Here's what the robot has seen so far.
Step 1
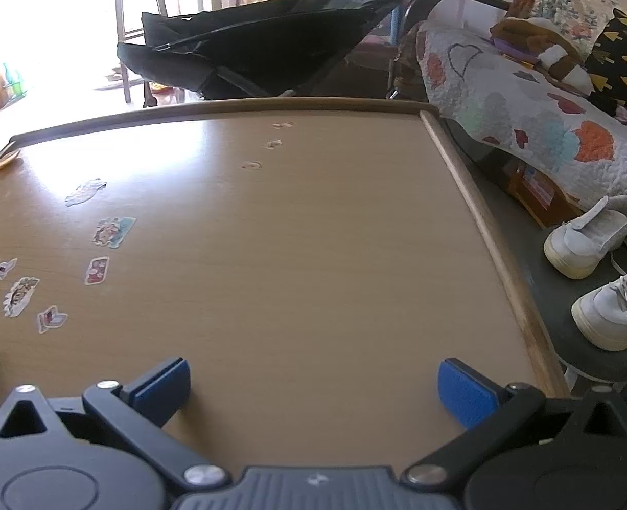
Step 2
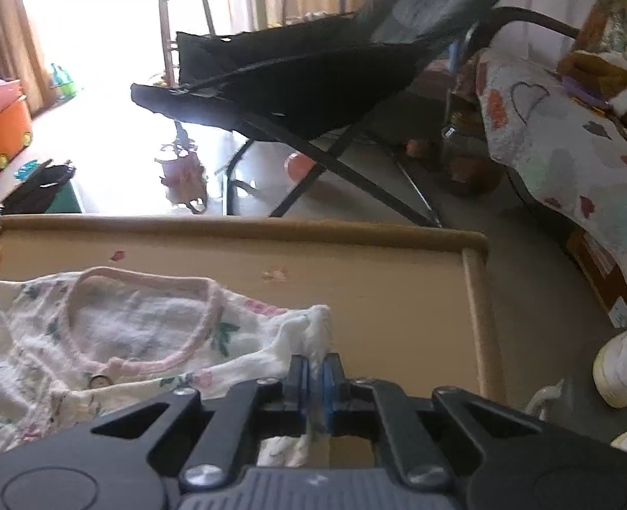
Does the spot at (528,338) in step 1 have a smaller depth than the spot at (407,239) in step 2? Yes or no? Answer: yes
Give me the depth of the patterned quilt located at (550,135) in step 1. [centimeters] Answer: about 63.0 cm
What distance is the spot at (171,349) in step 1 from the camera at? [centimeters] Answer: about 15.9 cm
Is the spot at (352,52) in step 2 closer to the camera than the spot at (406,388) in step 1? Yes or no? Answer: no
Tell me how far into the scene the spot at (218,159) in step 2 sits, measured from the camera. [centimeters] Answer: about 132.5 cm
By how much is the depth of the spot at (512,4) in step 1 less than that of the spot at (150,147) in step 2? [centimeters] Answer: 40.6 cm
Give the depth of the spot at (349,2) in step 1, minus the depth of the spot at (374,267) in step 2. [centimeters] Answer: 62.7 cm
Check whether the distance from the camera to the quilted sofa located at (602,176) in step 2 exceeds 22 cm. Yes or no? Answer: yes
